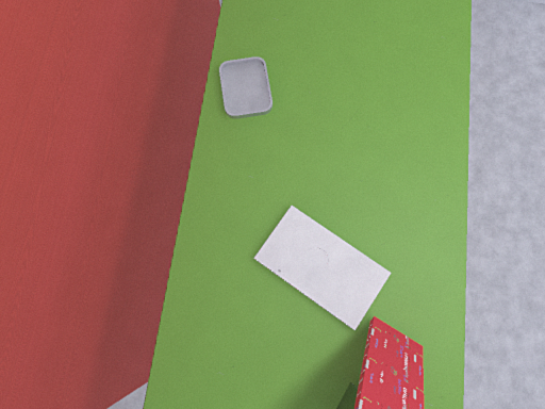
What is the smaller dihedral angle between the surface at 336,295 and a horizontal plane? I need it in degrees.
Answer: 0°
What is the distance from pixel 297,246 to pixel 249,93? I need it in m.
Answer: 0.332 metres
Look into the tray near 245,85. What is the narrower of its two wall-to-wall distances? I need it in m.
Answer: 0.089 metres
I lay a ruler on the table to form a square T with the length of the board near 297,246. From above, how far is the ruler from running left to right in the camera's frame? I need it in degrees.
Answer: 53°
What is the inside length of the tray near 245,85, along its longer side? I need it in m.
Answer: 0.117 metres
